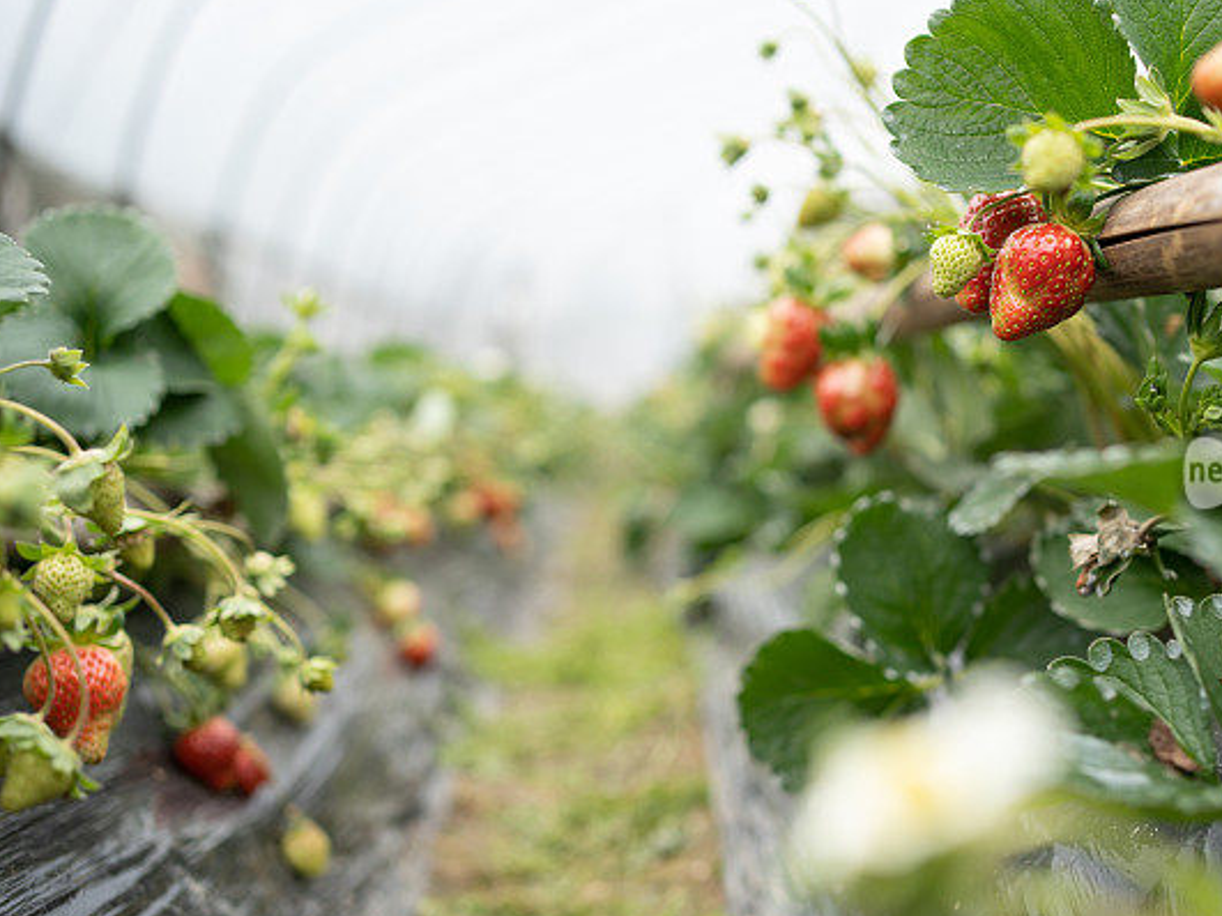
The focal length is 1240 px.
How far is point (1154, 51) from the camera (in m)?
0.332
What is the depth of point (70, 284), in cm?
46.9
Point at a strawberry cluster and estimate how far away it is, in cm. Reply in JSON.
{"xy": [1013, 265], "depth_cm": 32.4}
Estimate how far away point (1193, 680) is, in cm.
30.1
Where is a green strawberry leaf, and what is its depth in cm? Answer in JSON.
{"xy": [1119, 482], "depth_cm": 24.1}
